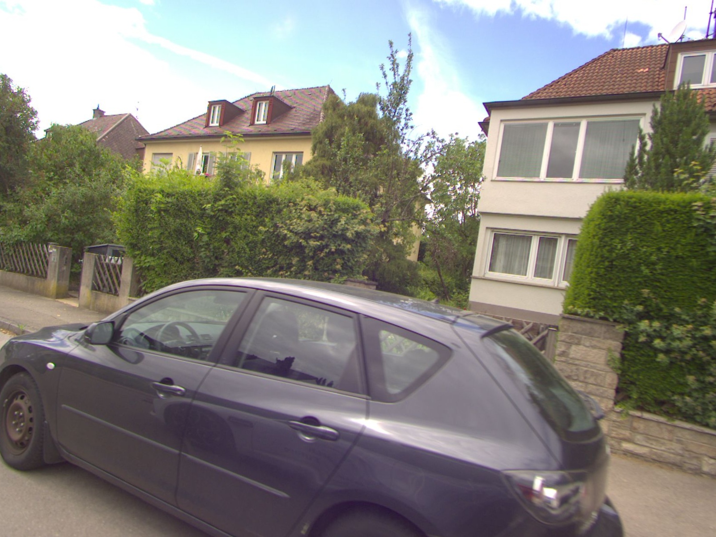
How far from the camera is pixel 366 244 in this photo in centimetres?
673

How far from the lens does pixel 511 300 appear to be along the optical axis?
12827 mm

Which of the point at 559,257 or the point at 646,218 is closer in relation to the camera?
the point at 646,218

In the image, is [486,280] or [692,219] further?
[486,280]

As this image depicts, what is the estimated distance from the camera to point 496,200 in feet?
43.0

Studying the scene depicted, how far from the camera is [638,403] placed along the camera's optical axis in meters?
4.58

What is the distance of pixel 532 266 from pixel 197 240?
931 centimetres

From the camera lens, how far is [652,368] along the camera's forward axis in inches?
179

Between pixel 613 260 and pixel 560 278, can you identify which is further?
pixel 560 278

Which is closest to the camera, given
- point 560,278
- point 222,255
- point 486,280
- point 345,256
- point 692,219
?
point 692,219

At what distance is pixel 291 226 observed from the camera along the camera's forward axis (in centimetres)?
651

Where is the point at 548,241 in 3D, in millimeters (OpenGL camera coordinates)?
(5367, 733, -12816)

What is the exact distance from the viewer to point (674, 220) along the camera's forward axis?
439cm

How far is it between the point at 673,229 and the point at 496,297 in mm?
8778

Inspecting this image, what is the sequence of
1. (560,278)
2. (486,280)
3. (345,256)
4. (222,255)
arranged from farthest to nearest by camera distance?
(486,280), (560,278), (222,255), (345,256)

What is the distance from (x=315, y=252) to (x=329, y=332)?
3.49m

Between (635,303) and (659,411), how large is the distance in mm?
1068

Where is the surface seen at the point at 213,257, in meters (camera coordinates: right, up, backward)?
(-2.45, 0.18, -7.36)

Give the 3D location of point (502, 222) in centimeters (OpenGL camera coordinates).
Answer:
(418, 129, -1312)

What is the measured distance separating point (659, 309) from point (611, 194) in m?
1.21

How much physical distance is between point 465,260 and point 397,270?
1707 centimetres

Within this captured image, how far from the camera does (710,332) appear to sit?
414cm

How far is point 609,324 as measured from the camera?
4.67m
